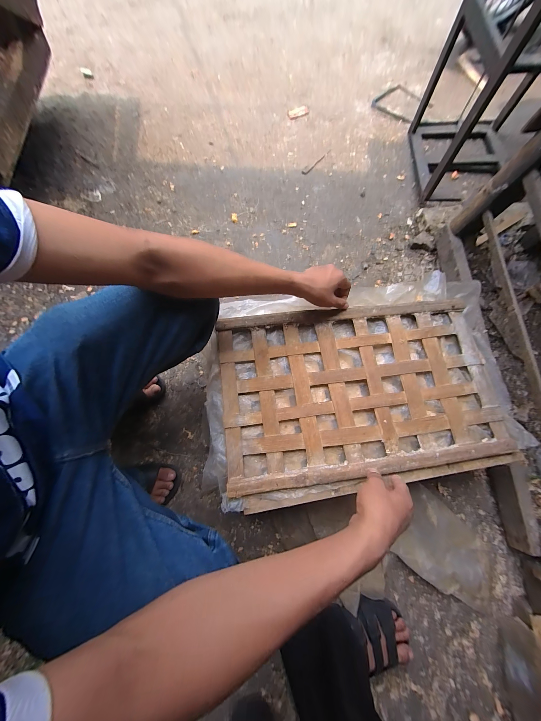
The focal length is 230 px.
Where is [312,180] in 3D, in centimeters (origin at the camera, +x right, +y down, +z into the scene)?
(15.4, -66.0, 83.7)

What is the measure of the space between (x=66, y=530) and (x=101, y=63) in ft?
5.343

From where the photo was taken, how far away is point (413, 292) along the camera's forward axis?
516 millimetres

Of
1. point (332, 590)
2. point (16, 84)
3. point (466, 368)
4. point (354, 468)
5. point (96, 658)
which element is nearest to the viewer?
point (96, 658)

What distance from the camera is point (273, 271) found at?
0.361 m

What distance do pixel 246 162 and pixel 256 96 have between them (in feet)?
1.097

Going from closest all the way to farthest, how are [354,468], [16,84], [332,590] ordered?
1. [332,590]
2. [354,468]
3. [16,84]

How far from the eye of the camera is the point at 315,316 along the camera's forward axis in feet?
1.599

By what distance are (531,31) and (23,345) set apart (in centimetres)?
108.3

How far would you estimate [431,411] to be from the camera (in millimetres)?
461

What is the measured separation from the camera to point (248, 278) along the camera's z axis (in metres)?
0.339

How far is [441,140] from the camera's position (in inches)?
34.53

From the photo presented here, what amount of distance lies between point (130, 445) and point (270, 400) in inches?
16.69

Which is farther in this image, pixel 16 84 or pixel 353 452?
pixel 16 84

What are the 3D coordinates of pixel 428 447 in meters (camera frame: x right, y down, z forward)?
(0.299, 0.165, 0.433)

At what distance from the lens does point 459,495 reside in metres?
0.588

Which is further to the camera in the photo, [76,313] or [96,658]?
[76,313]

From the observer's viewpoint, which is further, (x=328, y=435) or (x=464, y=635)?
(x=464, y=635)

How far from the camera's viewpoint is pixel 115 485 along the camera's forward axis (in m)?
0.320

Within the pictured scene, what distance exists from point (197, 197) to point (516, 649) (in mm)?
1456

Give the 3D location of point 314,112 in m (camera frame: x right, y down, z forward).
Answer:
(0.177, -1.007, 0.927)

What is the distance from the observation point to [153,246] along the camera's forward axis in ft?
0.859

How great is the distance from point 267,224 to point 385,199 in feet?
1.426
